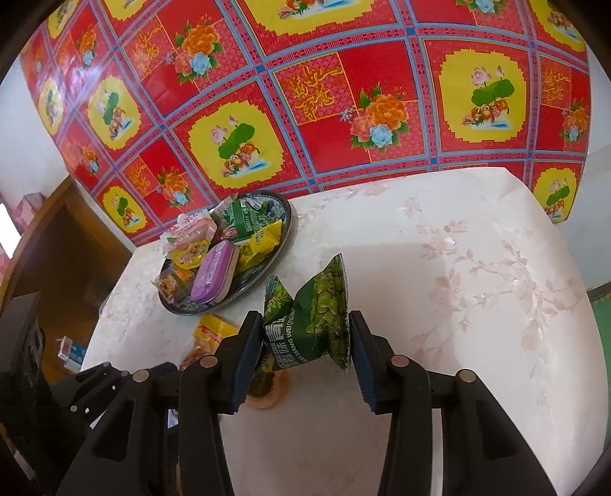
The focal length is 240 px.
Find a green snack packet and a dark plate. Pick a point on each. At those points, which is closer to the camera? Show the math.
Green snack packet: pixel (306, 327), depth ≈ 10.2 cm
Dark plate: pixel (278, 209), depth ≈ 25.0 cm
Compare the depths: 10.2 < 25.0
Closer to the camera: green snack packet
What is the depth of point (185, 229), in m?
0.25
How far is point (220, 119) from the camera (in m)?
0.22
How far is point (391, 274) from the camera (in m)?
0.16
